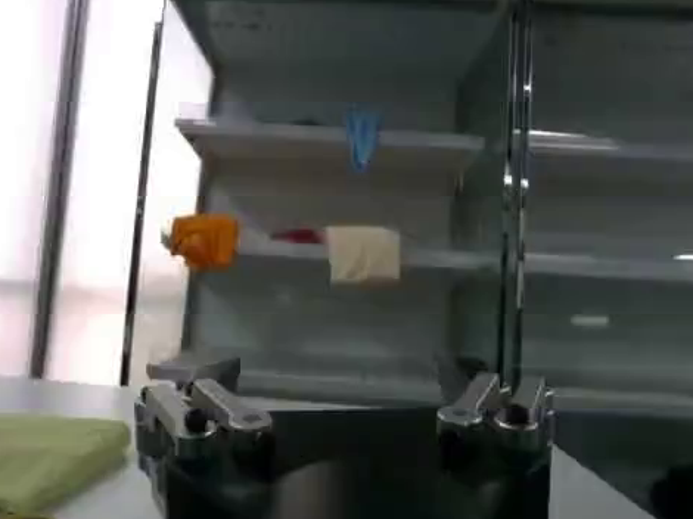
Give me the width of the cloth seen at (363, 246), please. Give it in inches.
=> 7.6 in
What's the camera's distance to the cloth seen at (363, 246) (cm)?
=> 133.3 cm
